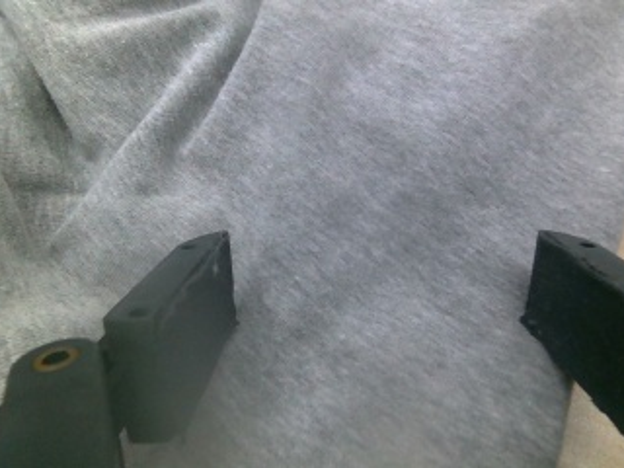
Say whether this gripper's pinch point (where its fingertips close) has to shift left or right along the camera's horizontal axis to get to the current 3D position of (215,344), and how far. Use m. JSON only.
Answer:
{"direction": "left", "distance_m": 0.036}

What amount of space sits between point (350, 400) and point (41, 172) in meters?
0.097

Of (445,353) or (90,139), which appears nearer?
(445,353)

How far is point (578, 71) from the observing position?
0.350ft

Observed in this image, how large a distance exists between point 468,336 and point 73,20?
0.490 ft

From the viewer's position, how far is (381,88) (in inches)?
4.33

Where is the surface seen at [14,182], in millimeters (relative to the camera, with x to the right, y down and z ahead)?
(-75, -13, 113)

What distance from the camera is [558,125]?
0.102 meters

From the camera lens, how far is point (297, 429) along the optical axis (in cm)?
8.0

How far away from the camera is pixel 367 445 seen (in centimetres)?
7.8

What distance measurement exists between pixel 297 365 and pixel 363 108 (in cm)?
6.5

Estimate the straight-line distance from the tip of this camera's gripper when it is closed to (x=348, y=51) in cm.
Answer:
5.8

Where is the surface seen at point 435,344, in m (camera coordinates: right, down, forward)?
(0.026, 0.023, 0.085)

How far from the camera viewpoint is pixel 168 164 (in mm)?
112

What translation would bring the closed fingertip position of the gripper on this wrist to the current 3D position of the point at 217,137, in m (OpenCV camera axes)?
(-0.042, -0.031, 0.001)

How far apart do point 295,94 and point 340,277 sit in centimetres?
5.2

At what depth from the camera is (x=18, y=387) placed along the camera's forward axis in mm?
56

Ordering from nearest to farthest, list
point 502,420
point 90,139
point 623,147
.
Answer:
1. point 502,420
2. point 623,147
3. point 90,139

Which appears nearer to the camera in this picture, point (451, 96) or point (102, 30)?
point (451, 96)

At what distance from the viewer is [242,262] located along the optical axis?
0.321 feet

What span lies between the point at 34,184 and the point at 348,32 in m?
0.093

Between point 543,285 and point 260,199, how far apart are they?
65 mm

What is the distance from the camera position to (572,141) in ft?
0.329

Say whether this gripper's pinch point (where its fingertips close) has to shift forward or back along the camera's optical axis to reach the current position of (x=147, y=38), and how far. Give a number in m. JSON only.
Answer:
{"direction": "forward", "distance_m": 0.020}

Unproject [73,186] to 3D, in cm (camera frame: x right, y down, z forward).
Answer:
(-6.2, -1.2, 11.4)

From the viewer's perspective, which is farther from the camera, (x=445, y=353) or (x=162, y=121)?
(x=162, y=121)

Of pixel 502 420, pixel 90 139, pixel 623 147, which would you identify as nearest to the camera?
pixel 502 420
